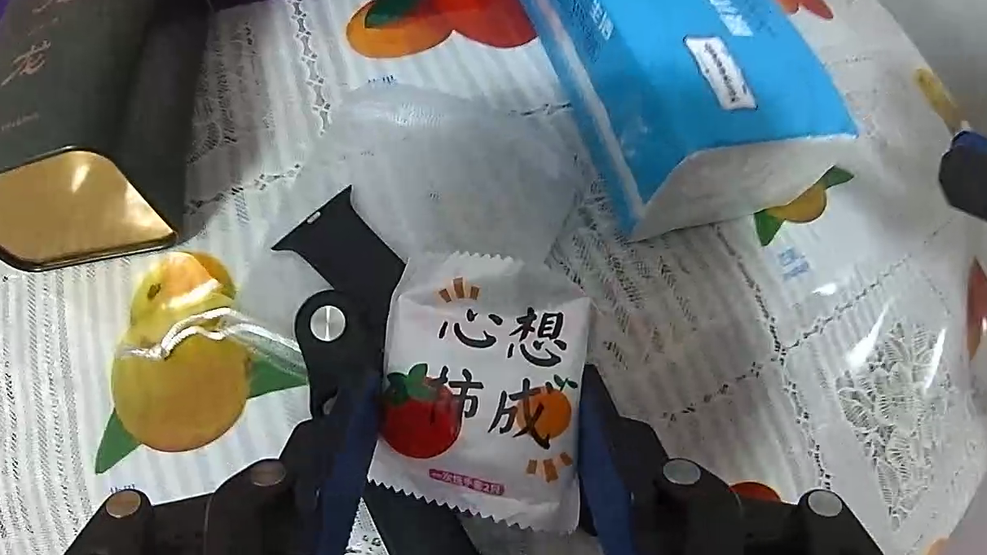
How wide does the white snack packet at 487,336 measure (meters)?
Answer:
0.046
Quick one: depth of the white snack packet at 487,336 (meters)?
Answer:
0.114
